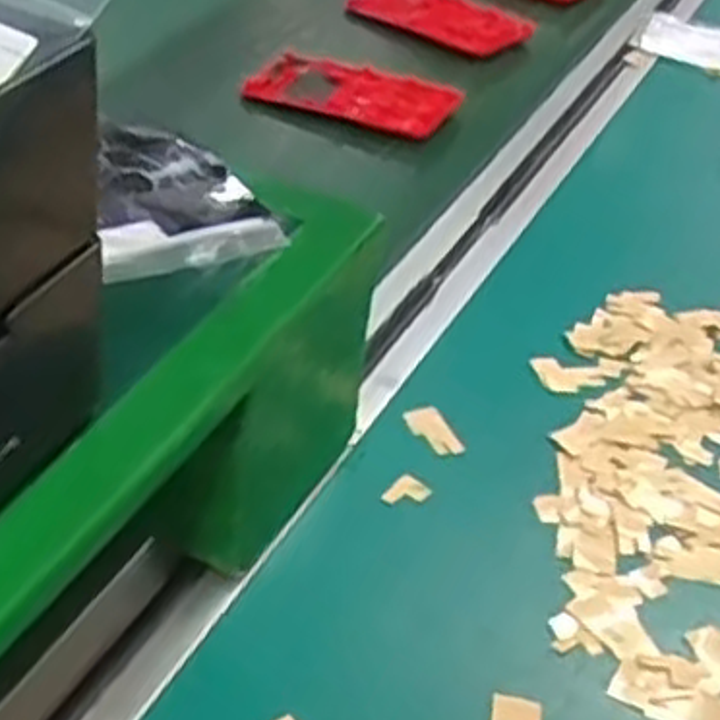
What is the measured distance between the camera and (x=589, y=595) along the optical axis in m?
0.438

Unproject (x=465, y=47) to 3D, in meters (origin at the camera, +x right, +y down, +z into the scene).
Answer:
(0.067, -0.201, 0.780)

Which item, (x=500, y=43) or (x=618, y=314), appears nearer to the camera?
(x=618, y=314)

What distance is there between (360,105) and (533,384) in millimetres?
243

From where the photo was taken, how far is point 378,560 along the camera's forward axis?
44.5cm

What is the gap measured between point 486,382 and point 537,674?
0.472 feet

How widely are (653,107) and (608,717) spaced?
462 millimetres

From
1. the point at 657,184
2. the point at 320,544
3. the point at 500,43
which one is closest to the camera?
the point at 320,544

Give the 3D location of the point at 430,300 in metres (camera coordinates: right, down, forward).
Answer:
(0.032, -0.027, 0.555)

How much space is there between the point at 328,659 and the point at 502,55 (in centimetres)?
47.4

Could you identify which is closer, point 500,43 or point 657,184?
point 657,184

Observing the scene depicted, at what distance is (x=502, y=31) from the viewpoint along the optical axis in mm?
785

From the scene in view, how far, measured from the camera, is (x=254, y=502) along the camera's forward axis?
1.328ft

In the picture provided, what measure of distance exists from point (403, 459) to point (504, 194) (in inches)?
8.44

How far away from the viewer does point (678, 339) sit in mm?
550

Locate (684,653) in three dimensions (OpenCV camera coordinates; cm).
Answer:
(11.1, 10.1, 42.6)

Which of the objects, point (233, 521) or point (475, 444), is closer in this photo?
point (233, 521)

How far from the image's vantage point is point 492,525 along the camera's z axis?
463 mm

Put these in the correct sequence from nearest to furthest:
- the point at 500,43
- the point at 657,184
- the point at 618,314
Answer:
1. the point at 618,314
2. the point at 657,184
3. the point at 500,43

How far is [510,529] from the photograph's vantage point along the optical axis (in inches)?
18.22

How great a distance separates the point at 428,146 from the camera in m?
0.700

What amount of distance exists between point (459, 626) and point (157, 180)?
0.190 metres

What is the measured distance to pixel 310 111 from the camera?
0.693 m
